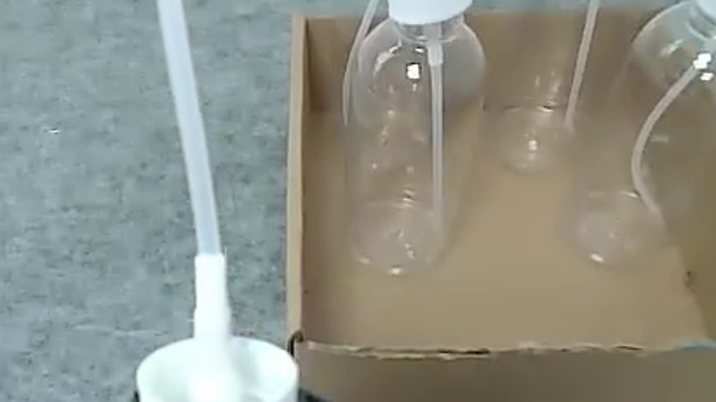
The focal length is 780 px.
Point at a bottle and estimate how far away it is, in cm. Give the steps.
Location: (417, 80)
Opposite edges: (353, 70), (483, 80)
Apparent span = √((483 - 353)² + (80 - 70)²) = 130 px
Actual span ≈ 4.5 cm
Distance = focal length × actual span / apparent span = 780 × 4.5 / 130 = 27.0 cm
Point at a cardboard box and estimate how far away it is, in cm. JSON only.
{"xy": [518, 328], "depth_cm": 31.0}
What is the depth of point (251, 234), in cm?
33.8
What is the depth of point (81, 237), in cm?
33.5
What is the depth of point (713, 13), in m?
0.233
